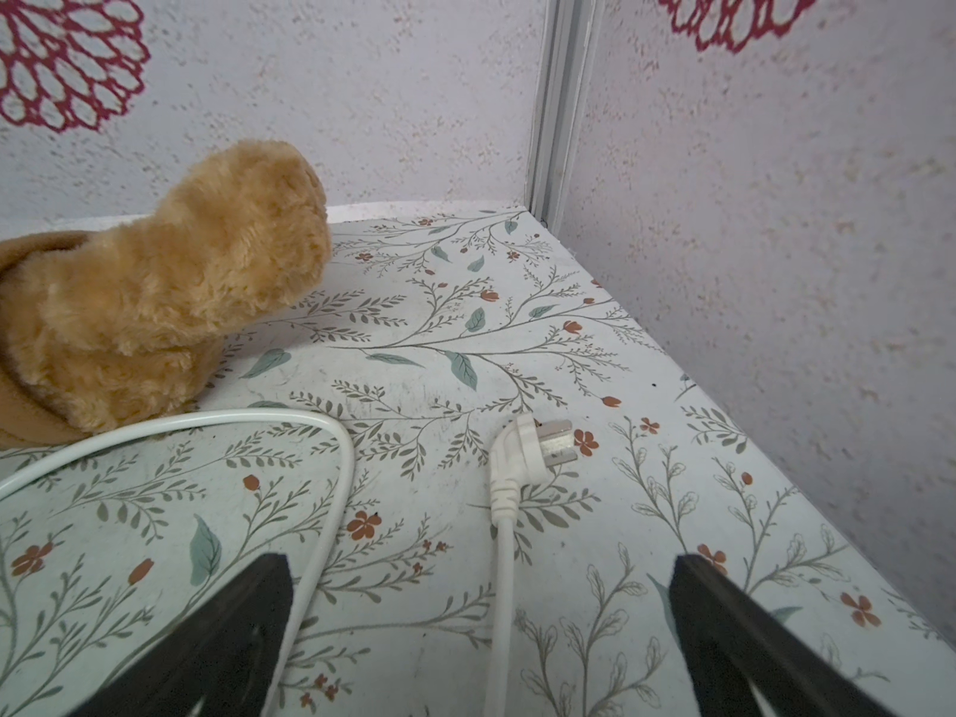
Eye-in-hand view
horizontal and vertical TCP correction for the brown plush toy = Left 18 centimetres and up 2 centimetres
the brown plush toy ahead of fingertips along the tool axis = 9 centimetres
